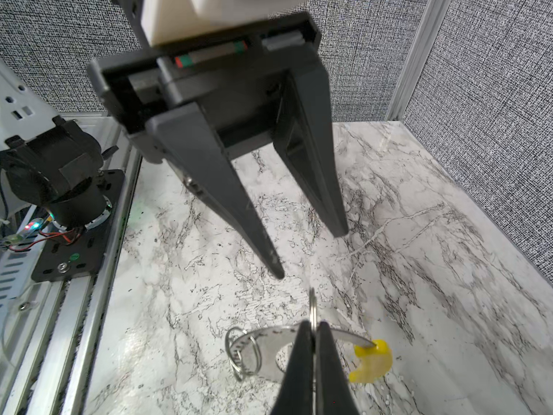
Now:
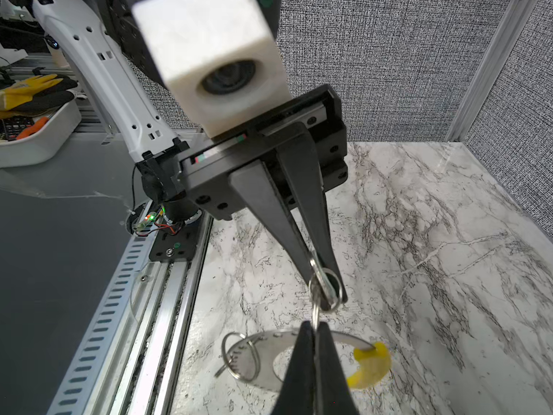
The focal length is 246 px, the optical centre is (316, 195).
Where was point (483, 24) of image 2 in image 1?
[413, 1]
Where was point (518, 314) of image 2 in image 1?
[457, 278]
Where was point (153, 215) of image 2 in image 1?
[37, 222]
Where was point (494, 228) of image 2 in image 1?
[433, 201]
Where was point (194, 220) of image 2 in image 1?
[99, 223]
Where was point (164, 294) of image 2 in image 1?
[57, 322]
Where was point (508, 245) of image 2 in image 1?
[445, 214]
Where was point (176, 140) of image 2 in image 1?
[57, 119]
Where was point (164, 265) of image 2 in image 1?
[56, 285]
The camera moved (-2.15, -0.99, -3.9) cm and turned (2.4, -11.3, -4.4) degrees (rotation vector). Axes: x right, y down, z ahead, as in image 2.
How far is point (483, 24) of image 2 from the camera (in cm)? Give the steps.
In image 1: (413, 1)
Lens distortion: small, but non-square pixels can throw off triangulation
Estimated depth ≈ 63.0 cm
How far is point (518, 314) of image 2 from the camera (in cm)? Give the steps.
In image 1: (457, 278)
Lens distortion: small, but non-square pixels can throw off triangulation
Estimated depth ≈ 40.8 cm
